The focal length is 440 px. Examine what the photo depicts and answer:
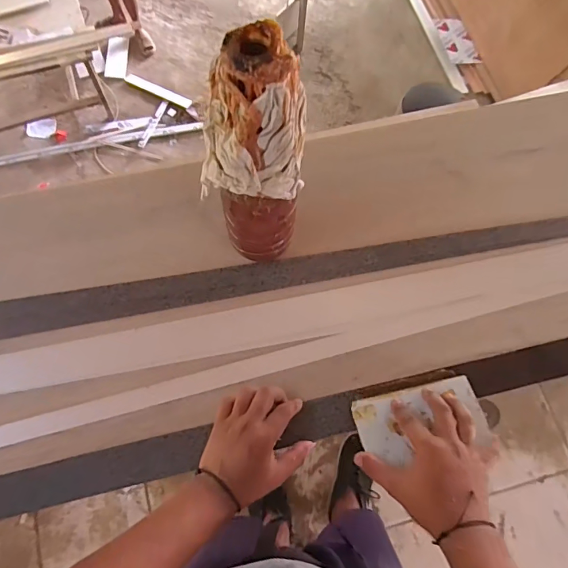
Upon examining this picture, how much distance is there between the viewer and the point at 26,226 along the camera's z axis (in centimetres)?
60.3

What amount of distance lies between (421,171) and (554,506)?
1.150 meters

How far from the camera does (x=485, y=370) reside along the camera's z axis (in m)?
0.548

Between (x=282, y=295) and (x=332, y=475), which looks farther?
(x=332, y=475)

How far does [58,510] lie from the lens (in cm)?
121.7

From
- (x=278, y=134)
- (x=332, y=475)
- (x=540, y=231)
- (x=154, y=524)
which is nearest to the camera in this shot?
(x=278, y=134)

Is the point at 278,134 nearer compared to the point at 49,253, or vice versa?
the point at 278,134

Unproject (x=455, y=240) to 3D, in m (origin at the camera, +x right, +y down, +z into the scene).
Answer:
(0.237, -0.060, 0.604)

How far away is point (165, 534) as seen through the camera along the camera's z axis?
394mm

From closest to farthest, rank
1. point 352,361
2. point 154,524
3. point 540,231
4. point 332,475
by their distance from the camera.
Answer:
point 154,524 → point 352,361 → point 540,231 → point 332,475

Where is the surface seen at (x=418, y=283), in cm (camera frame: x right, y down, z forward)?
(17.7, -0.1, 57.5)

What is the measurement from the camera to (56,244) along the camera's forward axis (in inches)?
24.11

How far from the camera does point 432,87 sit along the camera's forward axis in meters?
2.077

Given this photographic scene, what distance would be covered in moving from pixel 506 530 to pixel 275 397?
1.138 m

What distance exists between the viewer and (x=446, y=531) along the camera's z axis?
412mm

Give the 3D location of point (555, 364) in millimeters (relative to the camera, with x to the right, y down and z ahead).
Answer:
(334, 99, 543)

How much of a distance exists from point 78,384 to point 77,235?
0.218m

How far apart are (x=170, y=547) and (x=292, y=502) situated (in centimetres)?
92.2

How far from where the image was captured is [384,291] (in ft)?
1.868

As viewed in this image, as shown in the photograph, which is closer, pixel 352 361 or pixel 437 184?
pixel 352 361

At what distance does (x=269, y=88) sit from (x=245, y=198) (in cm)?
13.0

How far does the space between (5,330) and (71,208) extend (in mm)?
186

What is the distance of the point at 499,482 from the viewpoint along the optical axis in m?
1.283
